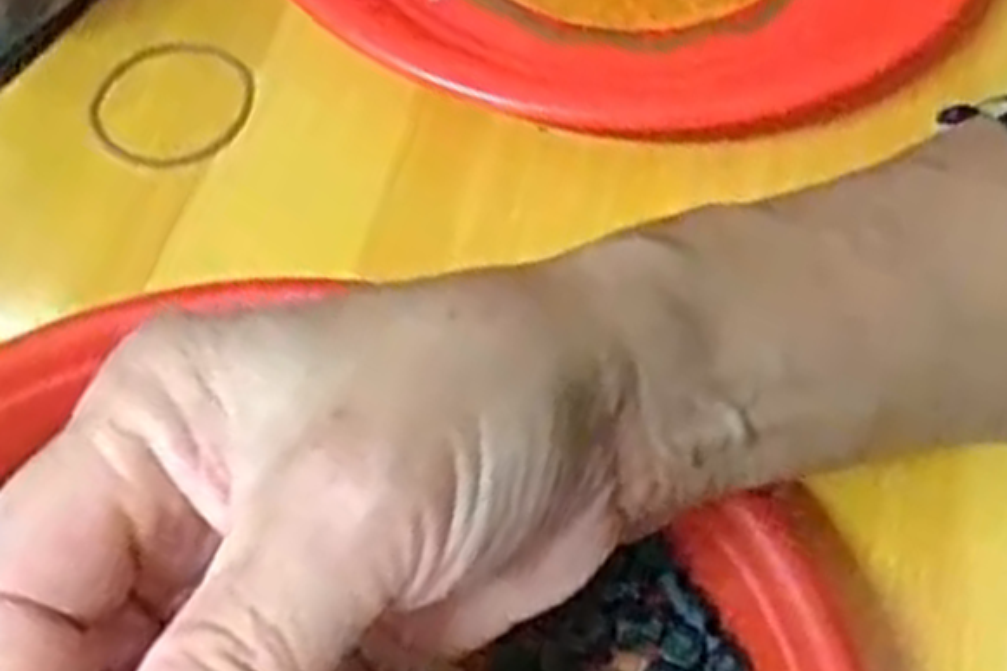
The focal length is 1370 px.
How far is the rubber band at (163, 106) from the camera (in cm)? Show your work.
Edge pixels: (90, 103), (253, 103)
Physical size ~ 4.4 cm
Size in pixels = 253 - 90 = 163 px
Distance from the camera = focal length * physical size / size in pixels = 1370 * 4.4 / 163 = 37.0 cm
